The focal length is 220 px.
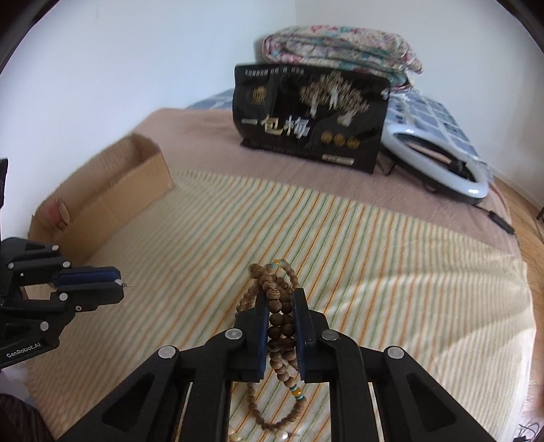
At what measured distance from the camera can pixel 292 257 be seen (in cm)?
20.1

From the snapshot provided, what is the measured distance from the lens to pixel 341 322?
0.155 metres

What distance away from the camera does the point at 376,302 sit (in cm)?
16.2

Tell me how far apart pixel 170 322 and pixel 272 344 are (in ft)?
0.381

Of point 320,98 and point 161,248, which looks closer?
point 161,248

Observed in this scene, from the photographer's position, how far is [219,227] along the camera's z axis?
9.22 inches

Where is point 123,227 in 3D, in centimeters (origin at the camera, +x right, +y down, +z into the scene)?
(-20.3, 0.5, 24.6)

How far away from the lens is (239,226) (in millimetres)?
233

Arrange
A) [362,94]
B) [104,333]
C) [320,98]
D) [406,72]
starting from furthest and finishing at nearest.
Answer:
[406,72] > [320,98] > [362,94] > [104,333]

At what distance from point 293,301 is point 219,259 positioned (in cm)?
12.0

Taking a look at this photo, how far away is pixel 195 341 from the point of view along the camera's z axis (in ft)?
0.494

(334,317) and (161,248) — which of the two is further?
(161,248)

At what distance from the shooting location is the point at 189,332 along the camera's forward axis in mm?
156

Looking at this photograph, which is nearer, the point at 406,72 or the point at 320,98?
the point at 320,98

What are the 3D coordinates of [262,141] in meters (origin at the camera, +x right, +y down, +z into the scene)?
(-0.016, -0.131, 0.337)

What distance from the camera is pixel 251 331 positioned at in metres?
0.078

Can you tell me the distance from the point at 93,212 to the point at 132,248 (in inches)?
2.75

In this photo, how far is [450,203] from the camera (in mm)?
247

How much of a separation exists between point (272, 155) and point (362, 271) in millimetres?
230

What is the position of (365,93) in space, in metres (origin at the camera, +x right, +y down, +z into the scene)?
(0.119, -0.167, 0.227)

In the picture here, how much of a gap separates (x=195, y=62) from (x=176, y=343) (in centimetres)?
86.4

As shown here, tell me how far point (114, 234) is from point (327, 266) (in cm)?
27.1

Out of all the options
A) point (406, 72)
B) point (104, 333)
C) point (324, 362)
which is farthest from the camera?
point (406, 72)
